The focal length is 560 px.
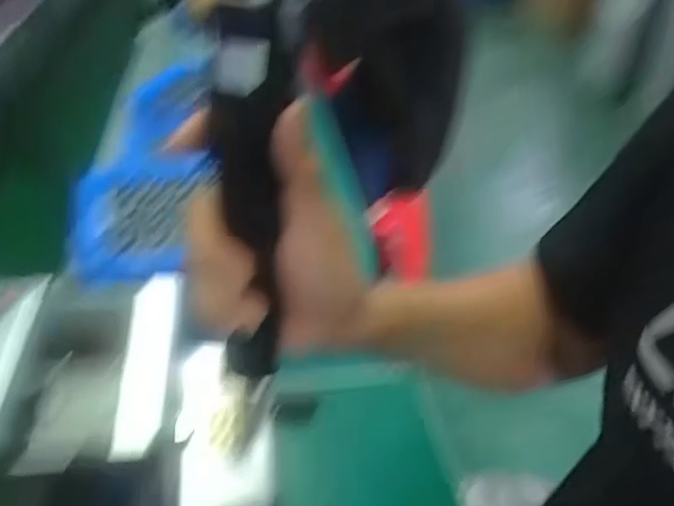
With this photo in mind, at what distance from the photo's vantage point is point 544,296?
0.404 metres

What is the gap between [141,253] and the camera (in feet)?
1.583

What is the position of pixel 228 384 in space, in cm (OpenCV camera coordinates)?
(-6.5, 7.9, 33.5)

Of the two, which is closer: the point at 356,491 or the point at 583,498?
the point at 583,498

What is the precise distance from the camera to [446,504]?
47.7cm

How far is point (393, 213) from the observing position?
1.427m

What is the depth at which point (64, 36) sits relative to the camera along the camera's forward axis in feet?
2.782

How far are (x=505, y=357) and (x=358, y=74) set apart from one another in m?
0.813

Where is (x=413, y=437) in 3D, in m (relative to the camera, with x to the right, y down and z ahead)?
(0.063, 0.151, 0.463)

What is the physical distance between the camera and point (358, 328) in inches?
12.82

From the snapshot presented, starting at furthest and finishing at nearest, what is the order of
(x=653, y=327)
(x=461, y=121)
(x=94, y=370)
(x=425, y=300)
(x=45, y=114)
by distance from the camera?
(x=461, y=121), (x=45, y=114), (x=425, y=300), (x=94, y=370), (x=653, y=327)

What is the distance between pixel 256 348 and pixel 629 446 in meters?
0.266

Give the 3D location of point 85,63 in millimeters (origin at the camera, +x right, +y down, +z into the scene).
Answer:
(-388, -293, 868)

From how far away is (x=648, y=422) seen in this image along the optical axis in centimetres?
25.6

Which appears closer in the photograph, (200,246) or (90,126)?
(200,246)

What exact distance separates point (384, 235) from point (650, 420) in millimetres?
1181

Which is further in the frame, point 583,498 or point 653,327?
point 583,498

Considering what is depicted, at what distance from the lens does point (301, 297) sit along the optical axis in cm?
29.3

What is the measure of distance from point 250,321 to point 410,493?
0.871ft

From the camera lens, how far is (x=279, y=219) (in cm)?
25.9

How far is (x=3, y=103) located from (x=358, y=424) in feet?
2.990

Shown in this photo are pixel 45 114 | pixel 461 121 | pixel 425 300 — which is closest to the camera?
pixel 425 300

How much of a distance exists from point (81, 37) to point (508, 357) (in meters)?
0.763
